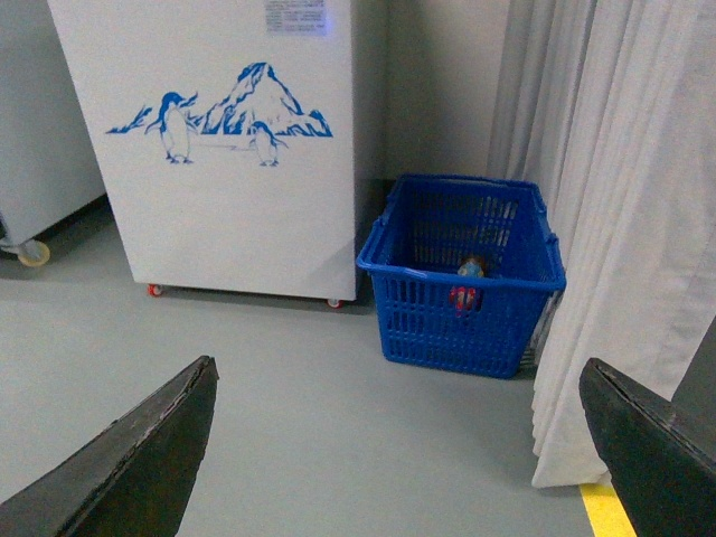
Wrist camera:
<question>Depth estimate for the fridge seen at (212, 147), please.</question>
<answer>31.9 inches.</answer>
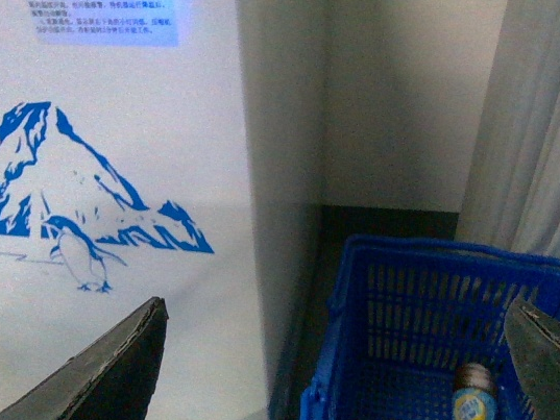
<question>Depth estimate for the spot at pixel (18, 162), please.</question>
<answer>12.5 inches.</answer>
